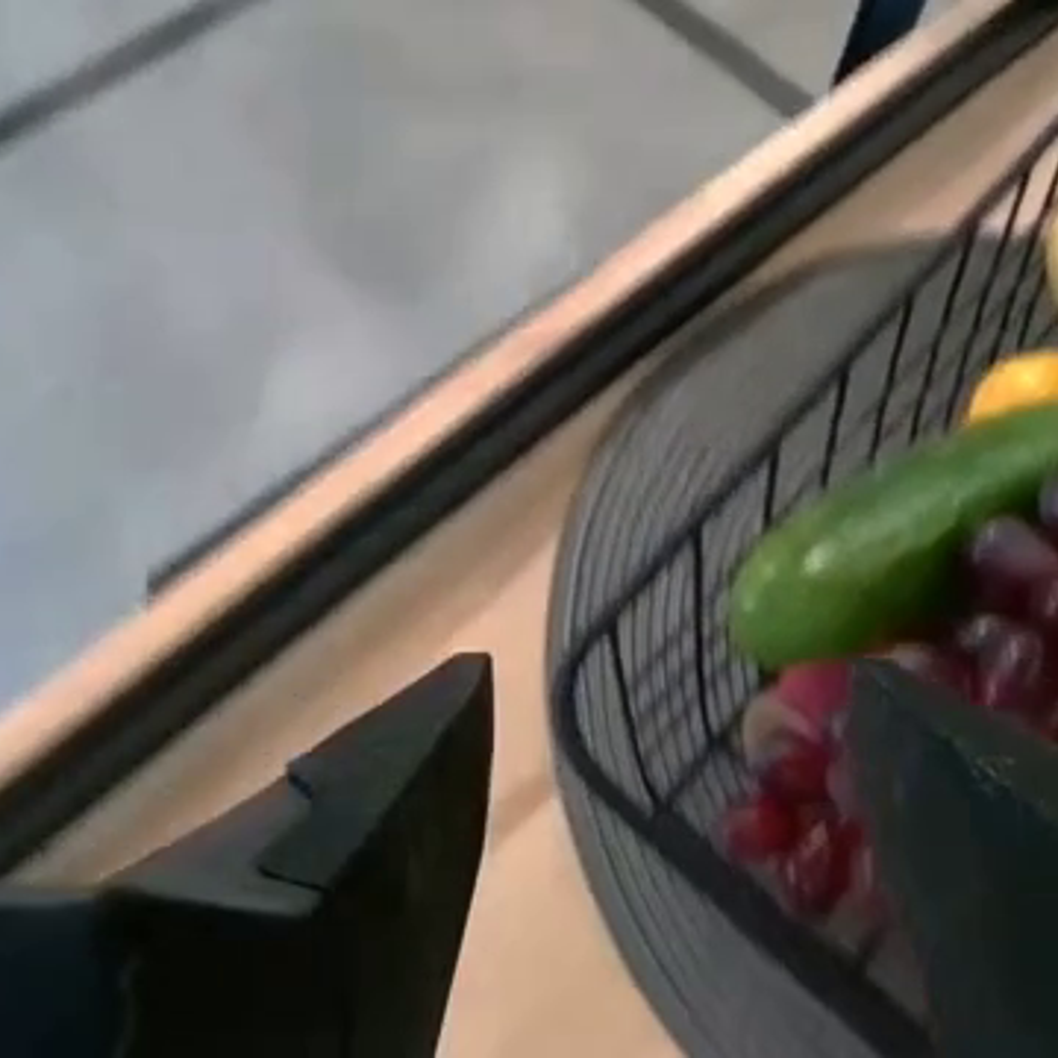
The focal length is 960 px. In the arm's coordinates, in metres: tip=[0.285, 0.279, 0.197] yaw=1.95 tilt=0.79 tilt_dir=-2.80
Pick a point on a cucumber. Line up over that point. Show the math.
Cucumber: at (947, 512)
Going straight down, the gripper lands at: (642, 817)
Offset right in the picture: about 0.075 m
Offset up in the picture: about 0.072 m
Picture right, in the arm's axes = (cos(yaw), sin(yaw)) = (cos(1.95), sin(1.95)) = (-0.370, 0.929)
Picture up, in the arm's axes = (-sin(yaw), cos(yaw)) = (-0.929, -0.370)
Move = offset right * picture right + offset up * picture up = 0.075 * (-0.370, 0.929) + 0.072 * (-0.929, -0.370) = (-0.095, 0.043) m
New position = tip + move = (0.285, 0.279) + (-0.095, 0.043) = (0.190, 0.322) m
Length of the move = sqrt((-0.095)^2 + 0.043^2) = 0.104 m
Lined up already (within 0.02 m)? 0.104 >= 0.02, so no
